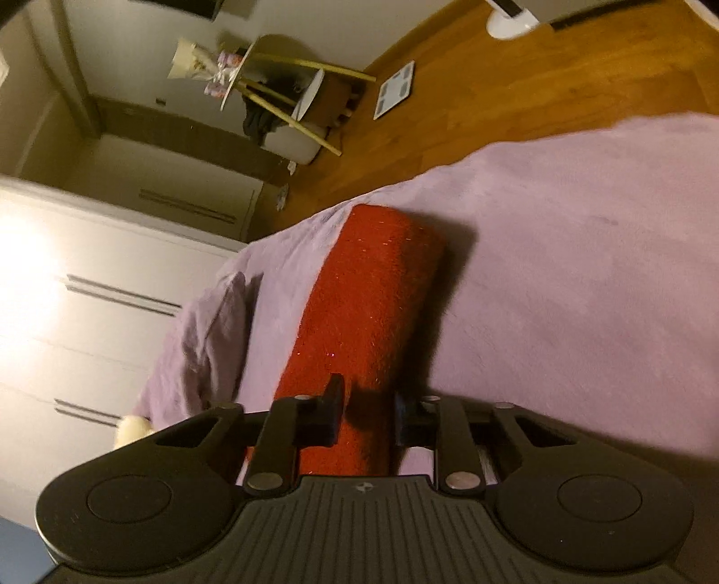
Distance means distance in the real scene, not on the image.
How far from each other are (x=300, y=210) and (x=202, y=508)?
219.0 centimetres

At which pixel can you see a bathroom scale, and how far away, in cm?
(396, 90), 132.1 cm

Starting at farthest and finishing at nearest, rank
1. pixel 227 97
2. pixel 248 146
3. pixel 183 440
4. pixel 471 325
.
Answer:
pixel 248 146 → pixel 227 97 → pixel 471 325 → pixel 183 440

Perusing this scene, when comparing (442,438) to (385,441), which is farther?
(385,441)

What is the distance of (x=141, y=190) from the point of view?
2673mm

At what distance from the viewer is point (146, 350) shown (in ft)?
5.486

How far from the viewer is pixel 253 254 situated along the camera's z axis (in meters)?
0.492

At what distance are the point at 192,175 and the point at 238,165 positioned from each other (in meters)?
0.524

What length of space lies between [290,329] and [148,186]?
3.409 meters

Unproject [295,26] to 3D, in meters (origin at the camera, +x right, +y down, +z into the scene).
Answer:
(-0.333, -1.382, 1.203)

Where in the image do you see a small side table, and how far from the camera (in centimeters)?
(279, 85), 163.2 centimeters

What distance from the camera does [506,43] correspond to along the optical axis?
793mm

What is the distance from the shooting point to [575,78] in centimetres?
58.6

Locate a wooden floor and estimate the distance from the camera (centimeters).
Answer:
(516, 90), 76.3 centimeters

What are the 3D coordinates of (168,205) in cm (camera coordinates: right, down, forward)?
(-195.9, -101.9, 286.0)

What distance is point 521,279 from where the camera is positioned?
11.2 cm

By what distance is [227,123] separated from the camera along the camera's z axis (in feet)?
7.287

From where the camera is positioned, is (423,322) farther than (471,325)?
Yes

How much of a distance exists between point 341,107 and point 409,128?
2.284 feet

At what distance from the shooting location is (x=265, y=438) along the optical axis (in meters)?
0.072
